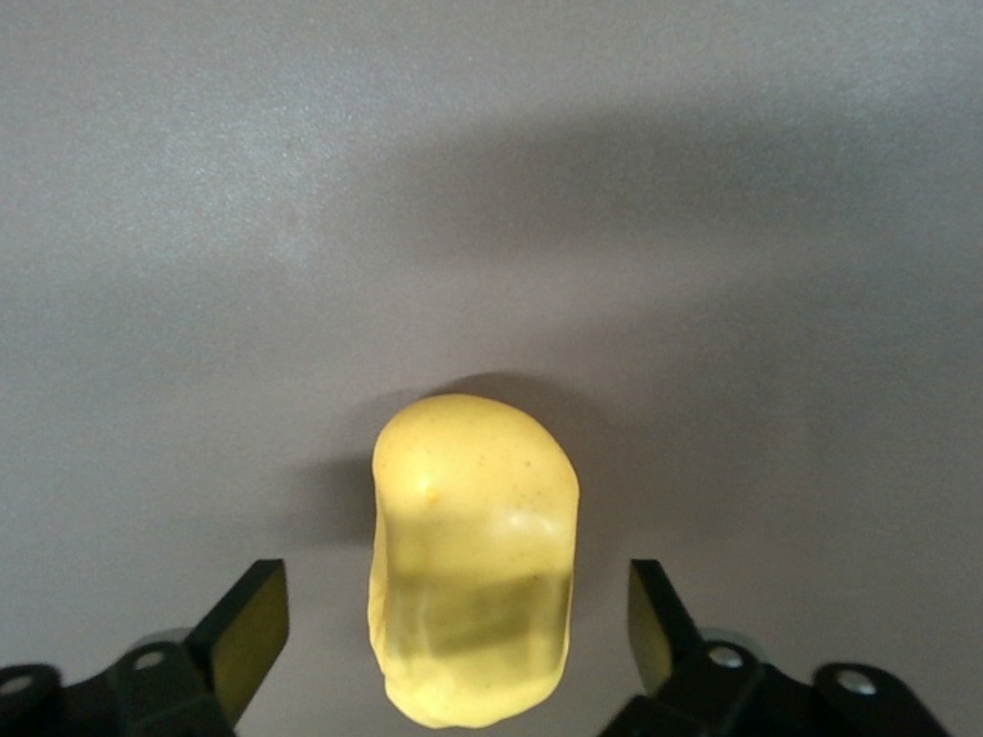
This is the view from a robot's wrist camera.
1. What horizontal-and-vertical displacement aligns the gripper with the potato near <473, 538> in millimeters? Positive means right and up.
[+5, +25]
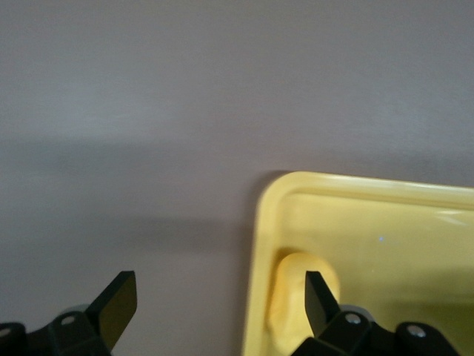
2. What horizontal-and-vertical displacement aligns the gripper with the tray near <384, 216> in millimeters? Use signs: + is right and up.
[+153, +17]
